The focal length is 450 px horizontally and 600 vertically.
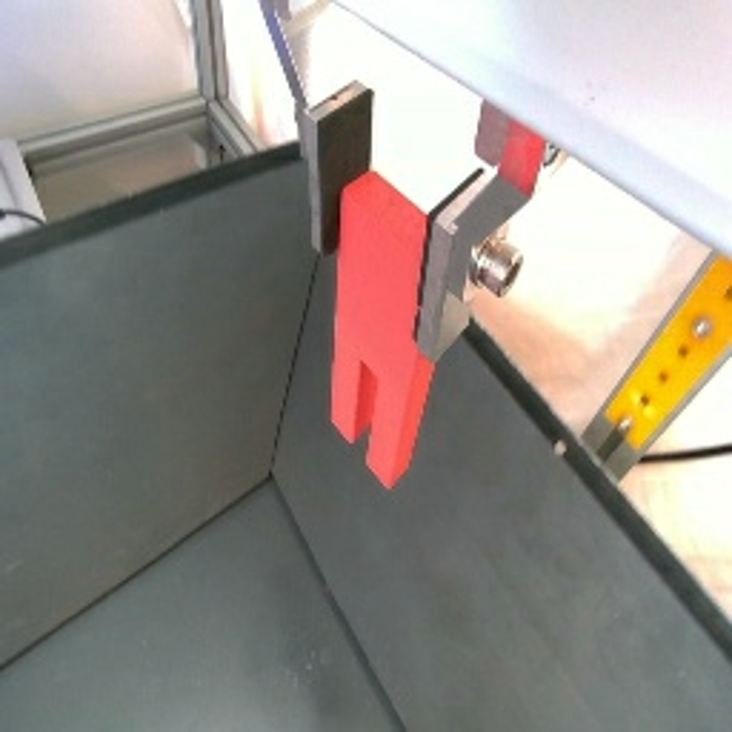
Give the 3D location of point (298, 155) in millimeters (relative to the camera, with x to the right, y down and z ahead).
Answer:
(-58, -158, 441)

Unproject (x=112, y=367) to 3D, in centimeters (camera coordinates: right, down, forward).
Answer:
(-19.9, -0.1, 36.2)

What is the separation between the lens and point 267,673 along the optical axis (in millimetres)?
365

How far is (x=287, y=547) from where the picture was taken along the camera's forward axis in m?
0.42

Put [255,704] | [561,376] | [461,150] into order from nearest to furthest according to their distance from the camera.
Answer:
1. [255,704]
2. [561,376]
3. [461,150]

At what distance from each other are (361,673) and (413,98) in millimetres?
445

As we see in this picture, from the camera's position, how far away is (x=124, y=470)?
0.37m

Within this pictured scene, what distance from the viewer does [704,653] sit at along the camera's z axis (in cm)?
27.2

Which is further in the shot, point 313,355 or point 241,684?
point 313,355

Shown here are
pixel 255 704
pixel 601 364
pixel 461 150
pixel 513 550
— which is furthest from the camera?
pixel 461 150

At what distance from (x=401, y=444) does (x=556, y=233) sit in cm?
31.1

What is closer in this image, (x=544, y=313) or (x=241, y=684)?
(x=241, y=684)

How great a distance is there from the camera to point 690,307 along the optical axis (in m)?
0.29

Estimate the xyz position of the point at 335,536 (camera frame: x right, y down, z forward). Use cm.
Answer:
(-1.9, 11.1, 39.8)

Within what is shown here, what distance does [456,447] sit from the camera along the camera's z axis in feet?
1.18

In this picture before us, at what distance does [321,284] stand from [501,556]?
0.25 m

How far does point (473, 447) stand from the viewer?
35.2 centimetres

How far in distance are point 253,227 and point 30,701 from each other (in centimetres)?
33.3

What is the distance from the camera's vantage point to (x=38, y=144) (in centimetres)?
67.8

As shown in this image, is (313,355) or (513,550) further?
(313,355)

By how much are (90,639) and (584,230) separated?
493mm

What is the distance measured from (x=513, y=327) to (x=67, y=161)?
702 mm

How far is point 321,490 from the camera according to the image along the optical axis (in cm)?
41.1
